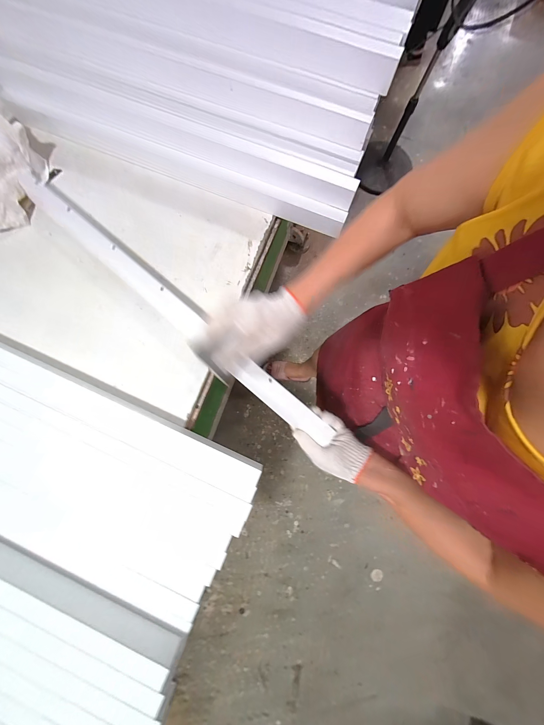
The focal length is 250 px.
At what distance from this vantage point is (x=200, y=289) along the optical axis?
0.506m

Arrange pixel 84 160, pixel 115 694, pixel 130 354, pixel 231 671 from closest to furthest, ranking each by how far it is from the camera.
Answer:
pixel 115 694, pixel 130 354, pixel 84 160, pixel 231 671

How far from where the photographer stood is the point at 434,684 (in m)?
1.100

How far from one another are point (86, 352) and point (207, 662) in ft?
4.478

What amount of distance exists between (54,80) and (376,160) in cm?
154.2

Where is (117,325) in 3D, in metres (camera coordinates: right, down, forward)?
(-0.300, -0.072, 0.490)

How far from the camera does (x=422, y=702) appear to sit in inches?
43.44

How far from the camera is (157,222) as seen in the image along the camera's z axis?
1.781 feet

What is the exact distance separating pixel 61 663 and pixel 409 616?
1.438 metres

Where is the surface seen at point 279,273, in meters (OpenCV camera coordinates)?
(0.041, -0.481, 1.367)

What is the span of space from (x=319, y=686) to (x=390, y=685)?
335 mm

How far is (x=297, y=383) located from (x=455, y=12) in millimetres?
1426

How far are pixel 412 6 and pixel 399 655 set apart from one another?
6.586ft

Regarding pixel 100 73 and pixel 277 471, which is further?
pixel 277 471

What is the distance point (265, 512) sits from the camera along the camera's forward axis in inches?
45.81

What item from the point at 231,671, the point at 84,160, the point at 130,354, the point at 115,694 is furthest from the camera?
the point at 231,671

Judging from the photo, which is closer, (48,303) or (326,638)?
(48,303)

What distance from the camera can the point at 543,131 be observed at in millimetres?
152

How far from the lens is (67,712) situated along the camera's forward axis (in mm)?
303

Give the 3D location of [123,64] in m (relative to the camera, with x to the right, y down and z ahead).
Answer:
(-0.277, -0.556, 0.472)

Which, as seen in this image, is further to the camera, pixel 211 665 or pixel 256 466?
pixel 211 665

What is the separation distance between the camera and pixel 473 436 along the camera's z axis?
0.673ft

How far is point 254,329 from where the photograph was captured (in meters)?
0.380
